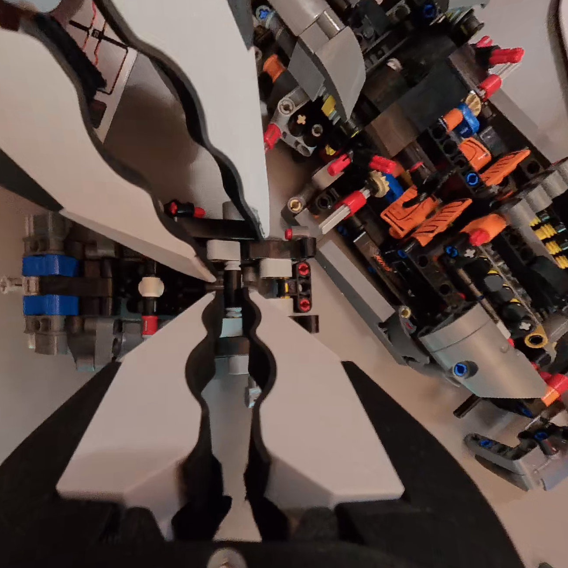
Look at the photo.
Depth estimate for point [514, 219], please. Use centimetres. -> 14.4 centimetres.
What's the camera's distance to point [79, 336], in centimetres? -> 13.3 centimetres.
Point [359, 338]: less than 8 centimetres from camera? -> No.
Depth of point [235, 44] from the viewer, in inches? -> 4.0 inches.
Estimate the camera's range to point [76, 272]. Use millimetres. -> 135 millimetres.
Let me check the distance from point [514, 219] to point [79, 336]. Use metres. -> 0.171 metres.
